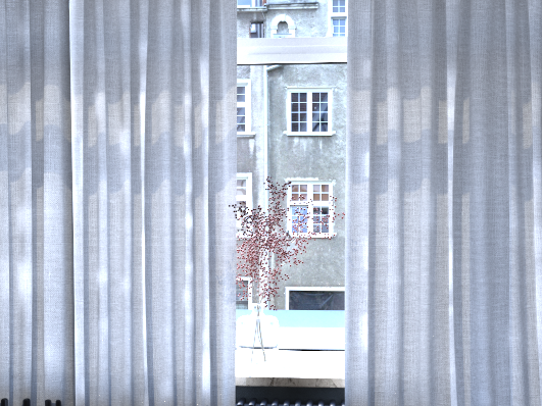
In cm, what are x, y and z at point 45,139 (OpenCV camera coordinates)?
(-91, -26, 366)

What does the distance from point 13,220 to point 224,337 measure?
973mm

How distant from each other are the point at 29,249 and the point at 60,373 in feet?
1.72

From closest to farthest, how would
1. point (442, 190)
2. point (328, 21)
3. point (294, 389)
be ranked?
point (442, 190), point (294, 389), point (328, 21)

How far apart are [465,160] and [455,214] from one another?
0.21m

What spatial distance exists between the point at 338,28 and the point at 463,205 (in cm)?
100

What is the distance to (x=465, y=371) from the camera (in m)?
3.43

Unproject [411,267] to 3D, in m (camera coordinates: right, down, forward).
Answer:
(0.54, 0.25, 3.47)

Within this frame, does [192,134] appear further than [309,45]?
No

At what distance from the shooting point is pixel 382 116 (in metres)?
3.48

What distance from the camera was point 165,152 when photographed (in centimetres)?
359

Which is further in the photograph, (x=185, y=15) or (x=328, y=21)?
(x=328, y=21)

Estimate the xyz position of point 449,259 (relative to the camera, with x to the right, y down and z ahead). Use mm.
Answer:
(686, 219, 3499)

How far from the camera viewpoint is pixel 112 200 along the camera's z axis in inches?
140

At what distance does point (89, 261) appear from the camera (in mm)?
3552

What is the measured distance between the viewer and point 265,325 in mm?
3698

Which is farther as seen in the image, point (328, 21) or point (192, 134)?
point (328, 21)

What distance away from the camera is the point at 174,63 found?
356 centimetres

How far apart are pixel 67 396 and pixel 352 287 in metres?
1.22

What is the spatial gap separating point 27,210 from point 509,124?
1938mm

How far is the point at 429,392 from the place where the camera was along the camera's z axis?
3.49m

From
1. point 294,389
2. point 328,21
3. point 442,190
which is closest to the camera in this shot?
point 442,190

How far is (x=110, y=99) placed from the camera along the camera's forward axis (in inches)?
140
